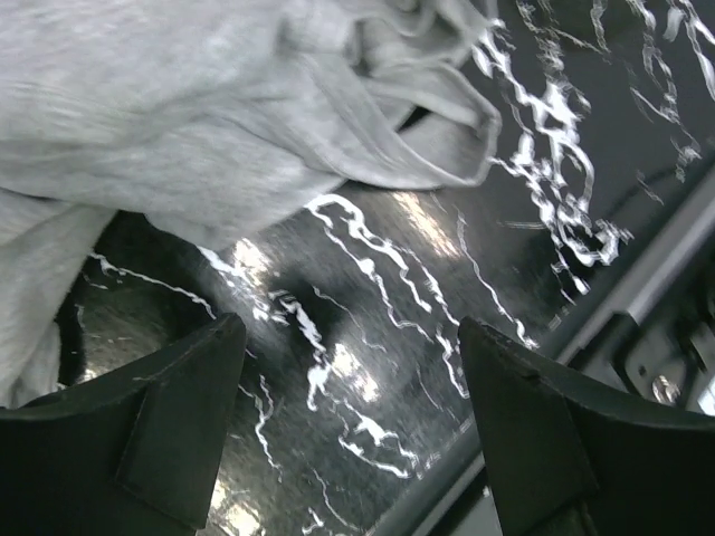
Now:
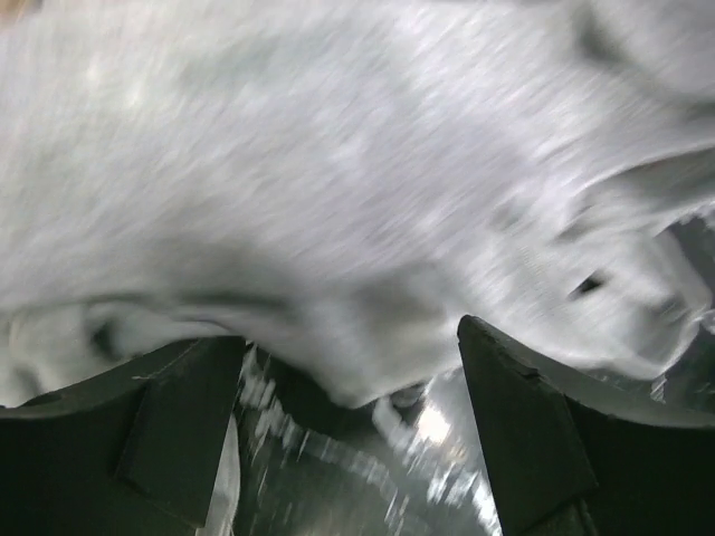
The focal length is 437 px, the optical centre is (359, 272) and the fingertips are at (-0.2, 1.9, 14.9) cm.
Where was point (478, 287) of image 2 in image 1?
[301, 128]
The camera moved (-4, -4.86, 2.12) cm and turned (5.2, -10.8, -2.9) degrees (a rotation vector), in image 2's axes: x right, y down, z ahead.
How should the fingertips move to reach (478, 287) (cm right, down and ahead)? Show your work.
Match in image 1: (301, 128)
Lens distortion: small
With the camera's turn undone = (301, 128) rotated by (-5.2, 10.8, 2.9) degrees = (390, 171)
Parallax in y = 171 - 287 = -116 px
Pixels from centre = 171 - 272 = -101 px
Depth = (focal length * move down - pixels from centre * move ahead) / parallax = (437 * (-4.86) - (-101) * 2.12) / (-116) = (-2123.82 - (-214.12)) / (-116) = -1909.7 / (-116) = 16.5 cm
Right of the camera = (x - centre x) * depth / focal length = (478 - 359) * 16.5 / 437 = 4.5 cm
Down from the camera = (y - centre y) * depth / focal length = (287 - 272) * 16.5 / 437 = 0.6 cm
Offset = (right, down, depth) - fingertips = (4.5, 0.6, 16.5) - (-0.2, 1.9, 14.9) = (4.7, -1.3, 1.6) cm
Between the fingers? no
